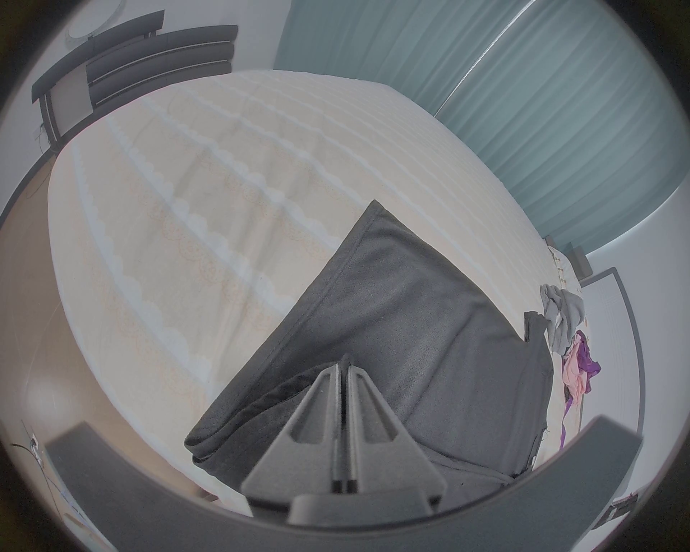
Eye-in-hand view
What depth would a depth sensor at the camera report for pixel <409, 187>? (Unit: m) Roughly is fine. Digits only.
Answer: 0.28
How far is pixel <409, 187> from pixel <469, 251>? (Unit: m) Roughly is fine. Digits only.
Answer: 0.15
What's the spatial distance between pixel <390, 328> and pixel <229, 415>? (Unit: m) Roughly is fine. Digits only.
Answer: 0.14
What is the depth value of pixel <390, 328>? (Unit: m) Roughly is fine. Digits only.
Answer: 0.16
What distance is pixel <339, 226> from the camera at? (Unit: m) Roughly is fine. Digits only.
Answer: 0.19
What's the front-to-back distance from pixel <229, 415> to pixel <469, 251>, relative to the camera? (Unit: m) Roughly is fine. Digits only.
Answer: 0.19
